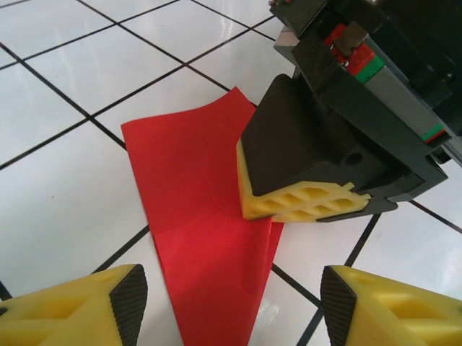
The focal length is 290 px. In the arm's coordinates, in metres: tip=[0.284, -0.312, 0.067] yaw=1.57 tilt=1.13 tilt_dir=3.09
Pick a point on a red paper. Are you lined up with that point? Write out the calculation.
Red paper: at (191, 209)
Where the gripper would land if lowered vertically: (221, 317)
Gap right in the image ≈ -0.020 m
Gap up in the image ≈ 0.060 m
Image right, in the arm's axes = (cos(yaw), sin(yaw)) = (cos(1.57), sin(1.57)) = (0.001, 1.000)
Image up, in the arm's axes = (-sin(yaw), cos(yaw)) = (-1.000, 0.001)
Move = gap right * image right + gap up * image up = -0.020 * (0.001, 1.000) + 0.060 * (-1.000, 0.001) = (-0.060, -0.020) m
New position = tip + move = (0.284, -0.312) + (-0.060, -0.020) = (0.224, -0.332) m
Length of the move = sqrt((-0.060)^2 + (-0.020)^2) = 0.063 m
Lined up (within 0.02 m)? 0.063 >= 0.02, so no
